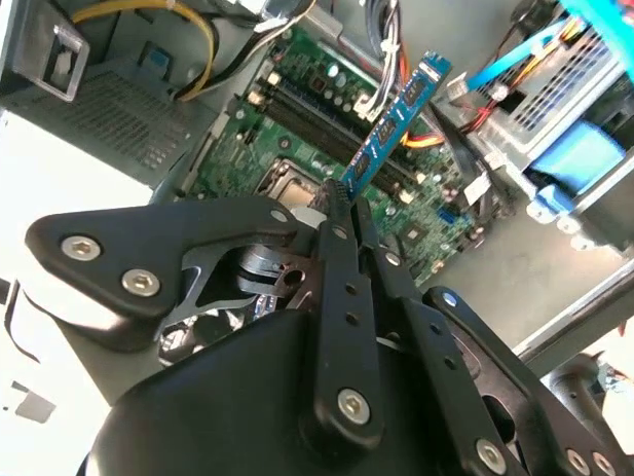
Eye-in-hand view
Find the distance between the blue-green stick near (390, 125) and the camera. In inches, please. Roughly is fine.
The depth is 6in.
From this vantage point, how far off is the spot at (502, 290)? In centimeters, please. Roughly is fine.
Depth: 33cm.
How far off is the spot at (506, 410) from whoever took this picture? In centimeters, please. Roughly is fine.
The camera is 10cm from the spot at (506, 410).
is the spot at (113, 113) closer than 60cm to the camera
Yes
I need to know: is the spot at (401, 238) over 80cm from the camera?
No
